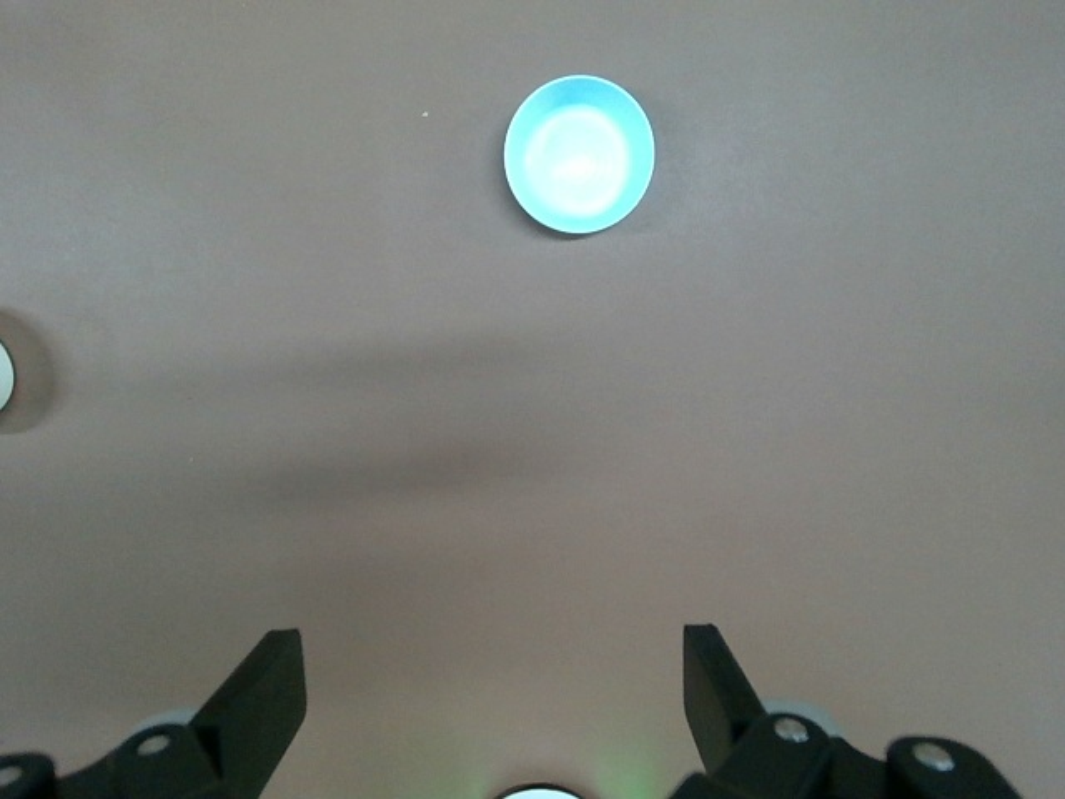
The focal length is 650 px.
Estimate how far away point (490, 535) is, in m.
0.626
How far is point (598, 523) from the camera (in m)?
0.622
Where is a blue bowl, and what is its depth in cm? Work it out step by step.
Pixel: (578, 148)
Endpoints: (579, 75), (579, 233)
Apparent span = 233 - 75 = 158 px
Actual span ≈ 12.7 cm
Depth = focal length * actual span / apparent span = 650 * 12.7 / 158 = 52.2 cm
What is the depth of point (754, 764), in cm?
9.5
